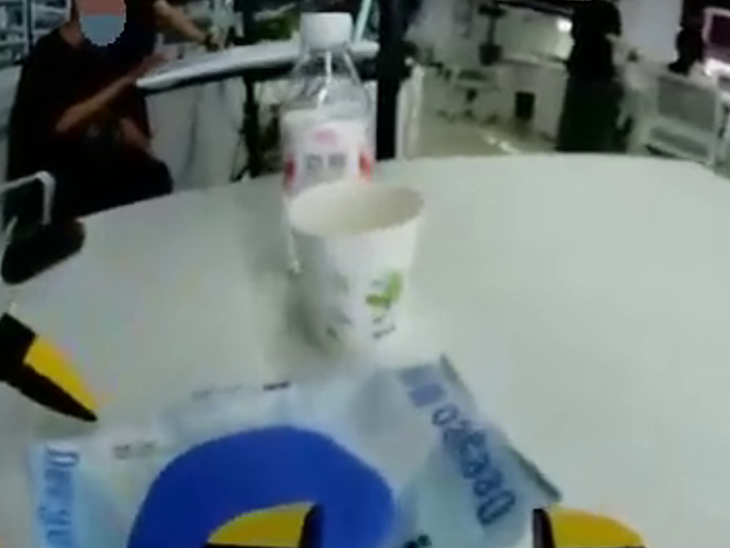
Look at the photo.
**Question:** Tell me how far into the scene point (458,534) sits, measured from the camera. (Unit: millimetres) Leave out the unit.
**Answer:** 138

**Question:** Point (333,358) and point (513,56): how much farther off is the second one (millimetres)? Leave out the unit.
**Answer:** 3973

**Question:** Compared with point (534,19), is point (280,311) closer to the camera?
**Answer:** Yes.

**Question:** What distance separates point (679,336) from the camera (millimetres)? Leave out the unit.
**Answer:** 247

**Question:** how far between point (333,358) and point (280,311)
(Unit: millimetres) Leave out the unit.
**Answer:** 58

